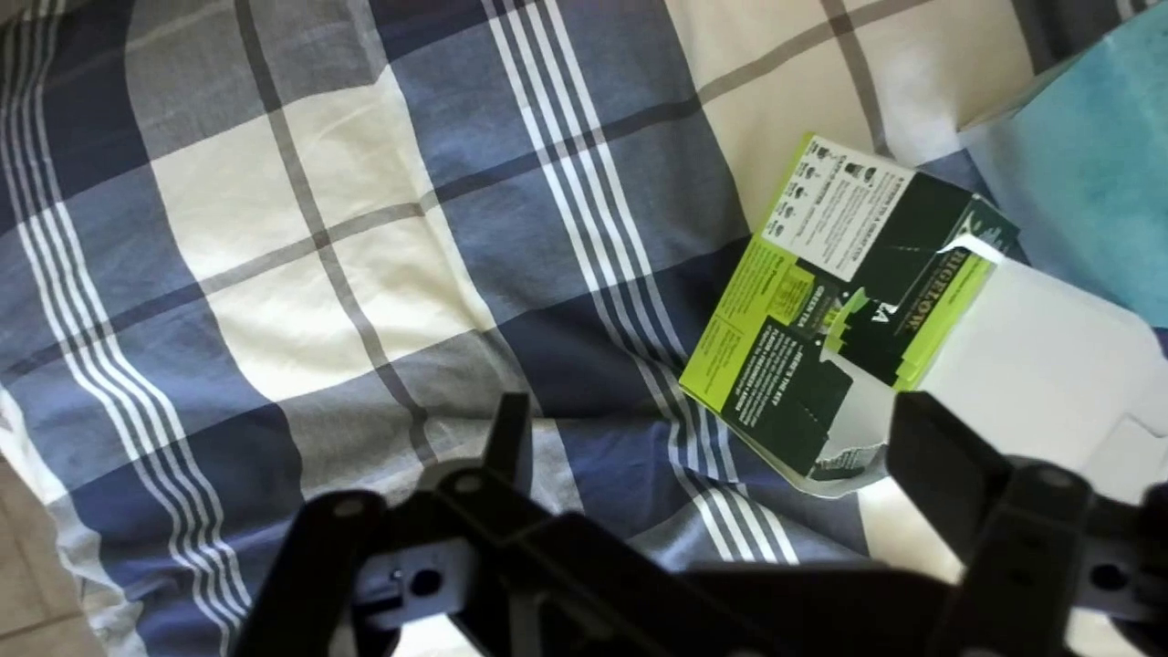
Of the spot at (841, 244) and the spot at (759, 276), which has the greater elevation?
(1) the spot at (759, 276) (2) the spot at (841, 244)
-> 2
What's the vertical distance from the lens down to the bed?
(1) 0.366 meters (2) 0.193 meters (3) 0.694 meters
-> 1
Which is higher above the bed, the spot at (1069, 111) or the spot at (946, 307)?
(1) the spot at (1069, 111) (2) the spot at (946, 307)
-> 1
